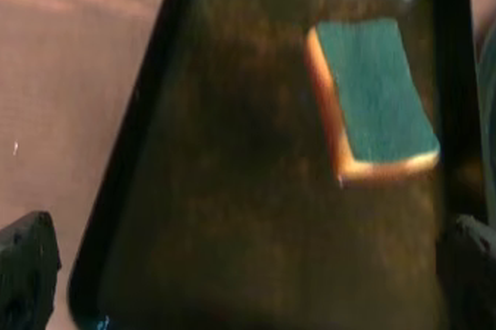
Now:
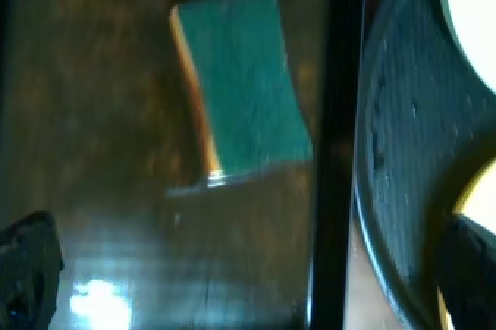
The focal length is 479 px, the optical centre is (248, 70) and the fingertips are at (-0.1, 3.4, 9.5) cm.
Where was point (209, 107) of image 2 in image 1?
[342, 102]
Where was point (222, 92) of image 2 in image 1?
[354, 90]
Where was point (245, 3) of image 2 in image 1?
[372, 27]
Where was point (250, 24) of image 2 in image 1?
[376, 43]
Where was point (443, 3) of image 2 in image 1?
out of view
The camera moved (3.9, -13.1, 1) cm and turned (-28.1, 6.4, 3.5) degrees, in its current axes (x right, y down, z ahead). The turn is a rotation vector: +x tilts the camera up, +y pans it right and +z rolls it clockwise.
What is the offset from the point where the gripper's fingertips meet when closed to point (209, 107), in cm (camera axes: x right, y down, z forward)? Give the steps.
In image 1: (342, 102)
Lens distortion: small
With the camera's turn undone = (342, 102) rotated by (28.1, -6.4, -3.5) degrees = (287, -150)
Disparity in y = -150 - 107 = -257 px
Pixels from centre = -150 - 70 = -220 px
Depth = (focal length * move down - pixels from centre * move ahead) / disparity = (479 * (-13.1) - (-220) * 1) / (-257) = (-6274.9 - (-220)) / (-257) = -6054.9 / (-257) = 23.6 cm
Right of the camera = (x - centre x) * depth / focal length = (209 - 248) * 23.6 / 479 = -1.9 cm
Down from the camera = (y - centre y) * depth / focal length = (107 - 70) * 23.6 / 479 = 1.8 cm
Offset = (right, down, depth) - fingertips = (-1.9, 1.8, 23.6) - (-0.1, 3.4, 9.5) = (-1.8, -1.6, 14.1) cm
Is that point where the fingertips would close? no
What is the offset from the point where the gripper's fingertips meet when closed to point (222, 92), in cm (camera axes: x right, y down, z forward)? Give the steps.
In image 1: (354, 90)
Lens distortion: small
With the camera's turn undone = (354, 90) rotated by (28.1, -6.4, -3.5) degrees = (300, -164)
Disparity in y = -164 - 92 = -256 px
Pixels from centre = -164 - 70 = -234 px
Depth = (focal length * move down - pixels from centre * move ahead) / disparity = (479 * (-13.1) - (-234) * 1) / (-256) = (-6274.9 - (-234)) / (-256) = -6040.9 / (-256) = 23.6 cm
Right of the camera = (x - centre x) * depth / focal length = (222 - 248) * 23.6 / 479 = -1.3 cm
Down from the camera = (y - centre y) * depth / focal length = (92 - 70) * 23.6 / 479 = 1.1 cm
Offset = (right, down, depth) - fingertips = (-1.3, 1.1, 23.6) - (-0.1, 3.4, 9.5) = (-1.2, -2.3, 14.1) cm
Is that point where the fingertips would close? no
